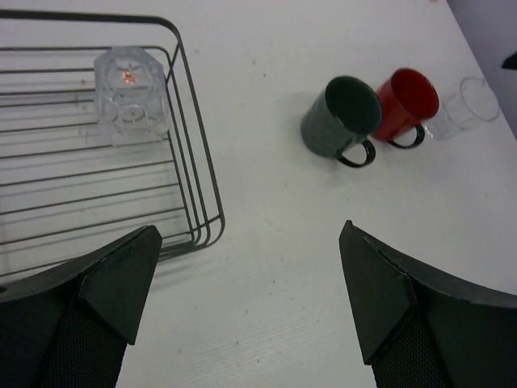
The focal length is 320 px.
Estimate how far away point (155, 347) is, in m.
0.334
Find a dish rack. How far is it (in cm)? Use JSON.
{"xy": [76, 191], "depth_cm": 35.4}
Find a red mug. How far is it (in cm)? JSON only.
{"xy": [408, 97], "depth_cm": 50.7}
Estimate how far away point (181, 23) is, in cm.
47.4
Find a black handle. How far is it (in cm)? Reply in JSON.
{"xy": [368, 147], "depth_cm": 41.3}
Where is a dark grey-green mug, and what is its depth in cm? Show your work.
Position in the image: (345, 113)
Edge pixels: (331, 157), (359, 80)
Size in pixels = sqrt((359 - 331)^2 + (157 - 80)^2) = 82 px
Real size ≈ 11.2 cm
Depth = focal length * real size / size in pixels = 320 * 11.2 / 82 = 43.7 cm
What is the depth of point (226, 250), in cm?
39.0
